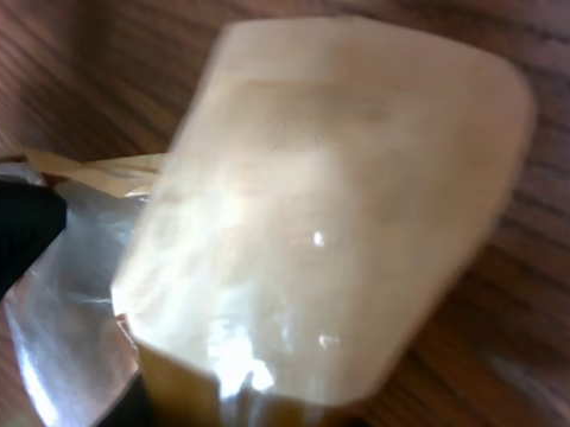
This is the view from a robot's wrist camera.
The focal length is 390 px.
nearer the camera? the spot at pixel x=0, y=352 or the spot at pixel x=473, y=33 the spot at pixel x=473, y=33
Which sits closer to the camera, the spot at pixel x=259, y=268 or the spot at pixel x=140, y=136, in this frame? the spot at pixel x=259, y=268
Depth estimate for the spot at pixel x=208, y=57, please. approximately 4.3 in
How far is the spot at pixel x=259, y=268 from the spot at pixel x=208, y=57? approximately 2.4 in
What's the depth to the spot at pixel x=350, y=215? approximately 3.7 in
